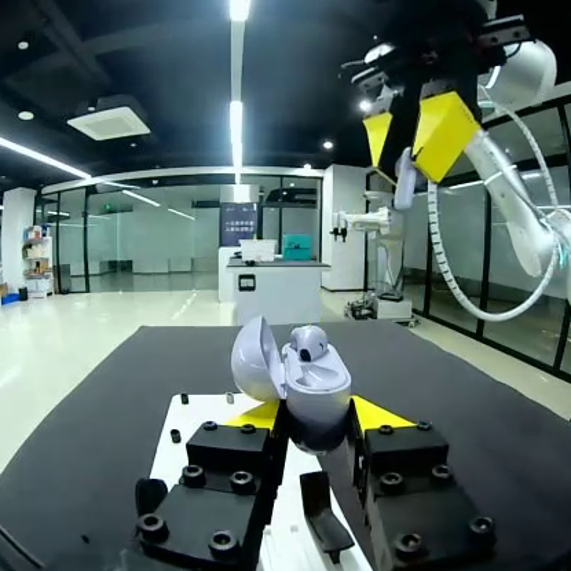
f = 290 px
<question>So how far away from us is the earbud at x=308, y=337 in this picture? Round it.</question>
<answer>about 12 centimeters</answer>
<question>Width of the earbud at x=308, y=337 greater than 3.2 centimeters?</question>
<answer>no</answer>
